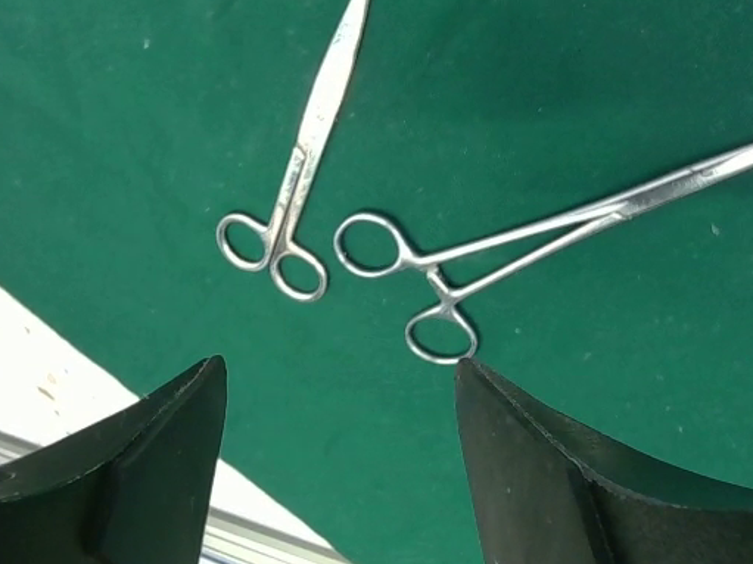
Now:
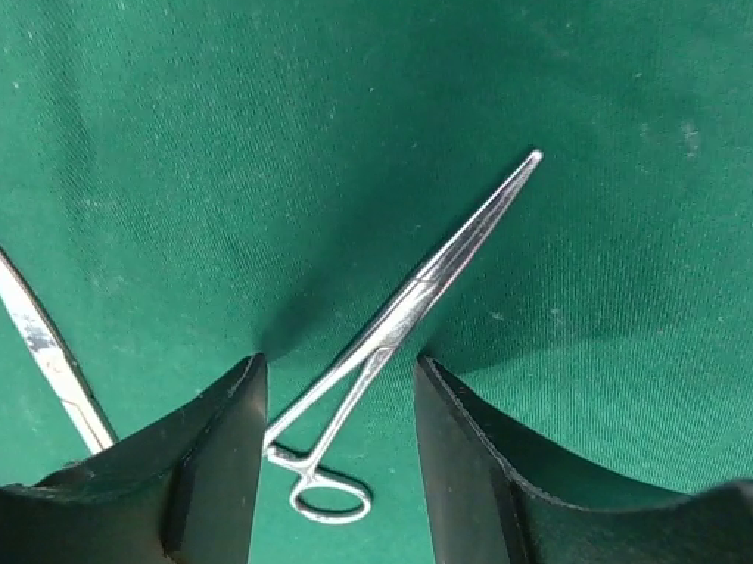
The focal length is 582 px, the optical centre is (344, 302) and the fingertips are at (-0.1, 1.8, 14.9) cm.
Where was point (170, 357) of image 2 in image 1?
[424, 150]
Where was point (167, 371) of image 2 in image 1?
[408, 162]
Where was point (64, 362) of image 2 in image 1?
[332, 113]
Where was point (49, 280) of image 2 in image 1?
[388, 38]
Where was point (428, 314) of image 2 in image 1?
[671, 203]
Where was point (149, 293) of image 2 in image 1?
[463, 85]
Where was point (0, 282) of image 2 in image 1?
[346, 23]
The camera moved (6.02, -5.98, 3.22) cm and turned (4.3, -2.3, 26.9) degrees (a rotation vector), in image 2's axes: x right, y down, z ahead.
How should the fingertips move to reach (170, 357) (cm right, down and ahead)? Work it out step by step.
Match in image 1: (424, 150)
Lens distortion: small
Corrected for the turn = (424, 150) rotated by (-4.3, 2.3, -26.9) degrees = (379, 169)
Parallax in x = 379 - 170 = 209 px
Pixels from centre = 379 - 344 = 35 px
Depth = (focal length × move right - pixels from centre × move ahead) / parallax = (582 × 6.02 - 35 × 3.22) / 209 = (3503.64 - 112.7) / 209 = 3390.94 / 209 = 16.2 cm
Right of the camera = (x - centre x) × depth / focal length = (170 - 344) × 16.2 / 582 = -4.8 cm
Down from the camera = (y - centre y) × depth / focal length = (357 - 302) × 16.2 / 582 = 1.5 cm
Offset = (right, down, depth) - fingertips = (-4.8, 1.5, 16.2) - (-0.1, 1.8, 14.9) = (-4.7, -0.3, 1.3) cm
Would the fingertips close on that exact spot? maybe
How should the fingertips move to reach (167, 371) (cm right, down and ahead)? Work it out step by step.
Match in image 1: (408, 162)
Lens distortion: small
Corrected for the turn = (408, 162) rotated by (-4.3, 2.3, -26.9) degrees = (370, 187)
Parallax in x = 370 - 167 = 203 px
Pixels from centre = 370 - 344 = 26 px
Depth = (focal length × move right - pixels from centre × move ahead) / parallax = (582 × 6.02 - 26 × 3.22) / 203 = (3503.64 - 83.72) / 203 = 3419.92 / 203 = 16.8 cm
Right of the camera = (x - centre x) × depth / focal length = (167 - 344) × 16.8 / 582 = -5.1 cm
Down from the camera = (y - centre y) × depth / focal length = (371 - 302) × 16.8 / 582 = 2.0 cm
Offset = (right, down, depth) - fingertips = (-5.1, 2.0, 16.8) - (-0.1, 1.8, 14.9) = (-5.0, 0.2, 1.9) cm
Would the fingertips close on that exact spot? no
